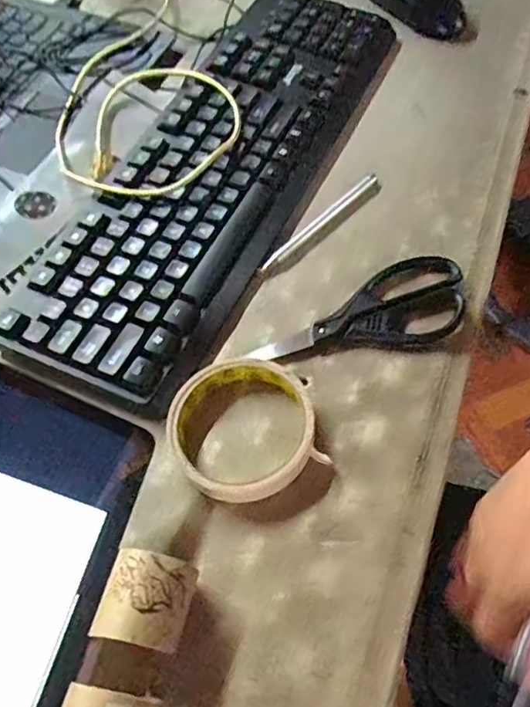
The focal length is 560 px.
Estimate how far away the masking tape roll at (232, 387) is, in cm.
34.0
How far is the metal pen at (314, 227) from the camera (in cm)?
42.4
